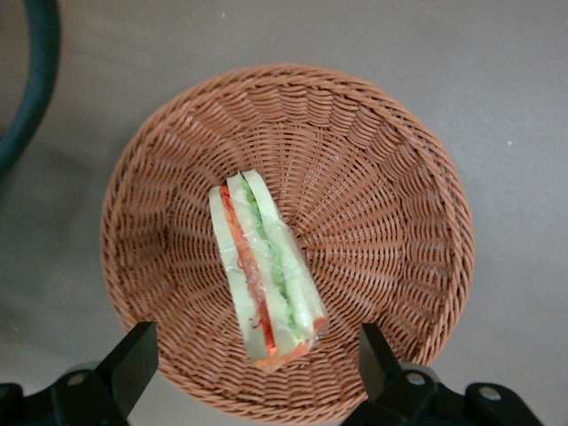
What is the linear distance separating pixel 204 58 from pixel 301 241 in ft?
0.599

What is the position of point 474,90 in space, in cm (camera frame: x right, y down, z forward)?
(15.8, -10.7, 28.8)

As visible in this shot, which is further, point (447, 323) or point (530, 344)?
point (530, 344)

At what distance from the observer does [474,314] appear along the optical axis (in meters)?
0.323

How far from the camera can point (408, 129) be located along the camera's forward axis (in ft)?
0.794

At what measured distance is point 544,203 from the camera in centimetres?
30.0

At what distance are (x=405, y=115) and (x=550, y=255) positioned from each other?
19.8cm

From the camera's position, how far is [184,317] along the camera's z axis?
0.322 metres

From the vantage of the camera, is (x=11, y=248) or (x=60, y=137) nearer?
(x=60, y=137)

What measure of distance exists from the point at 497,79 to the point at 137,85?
0.311 m

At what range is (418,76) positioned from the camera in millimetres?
289

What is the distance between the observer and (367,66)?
291mm

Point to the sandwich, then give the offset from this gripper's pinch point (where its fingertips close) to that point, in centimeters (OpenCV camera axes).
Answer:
[264, 271], offset (-0.2, -1.8, 6.1)

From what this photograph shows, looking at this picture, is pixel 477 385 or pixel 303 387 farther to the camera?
pixel 303 387

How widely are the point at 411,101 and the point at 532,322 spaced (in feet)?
0.770

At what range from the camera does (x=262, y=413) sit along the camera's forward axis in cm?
29.5

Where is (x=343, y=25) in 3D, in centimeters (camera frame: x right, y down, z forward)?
(4.7, -16.1, 28.7)

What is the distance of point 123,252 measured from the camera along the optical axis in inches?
11.29
